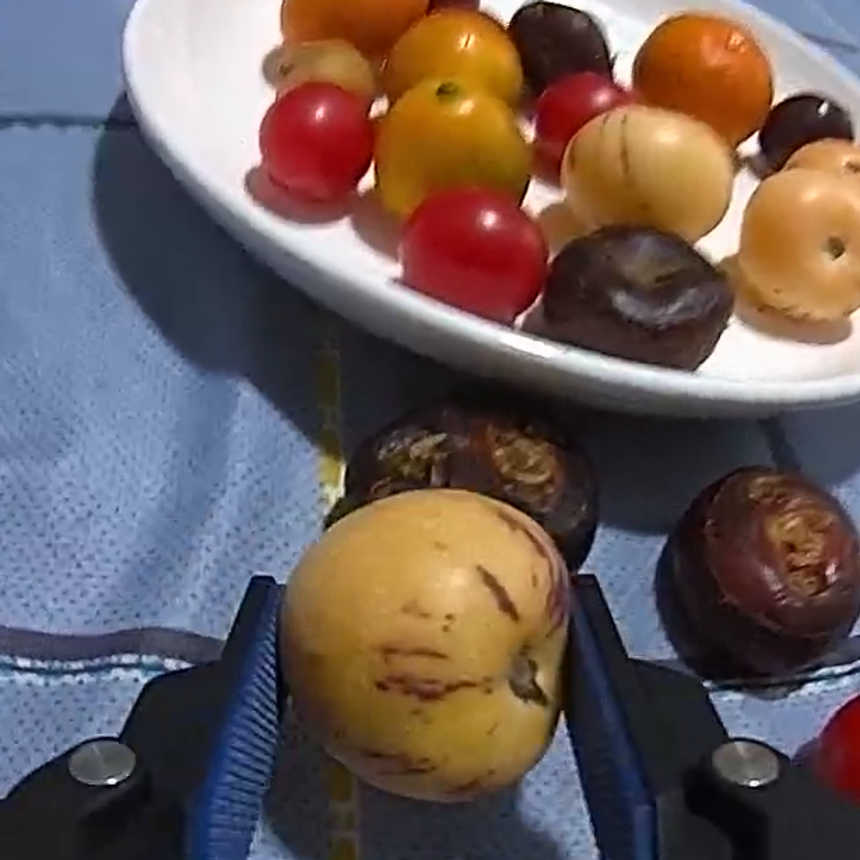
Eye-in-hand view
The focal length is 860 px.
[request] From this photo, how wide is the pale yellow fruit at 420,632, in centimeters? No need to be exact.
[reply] Approx. 4 cm
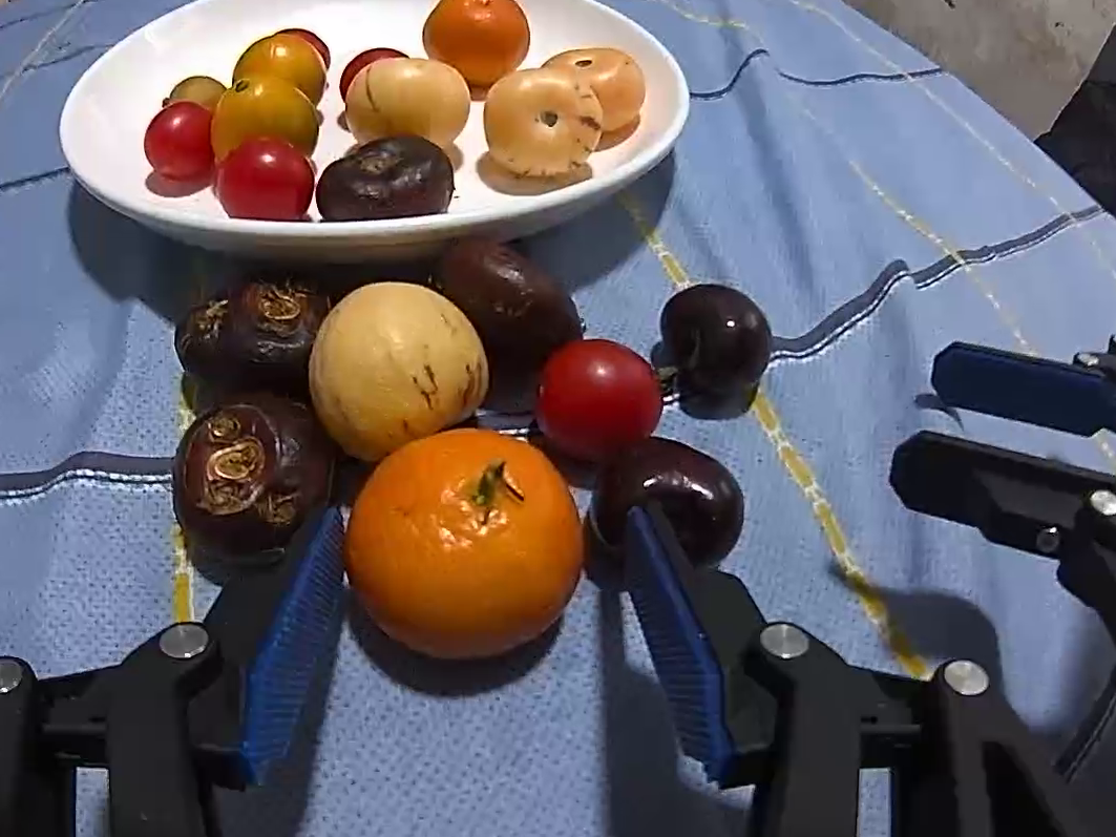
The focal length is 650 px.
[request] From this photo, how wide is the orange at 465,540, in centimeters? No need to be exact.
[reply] Approx. 4 cm
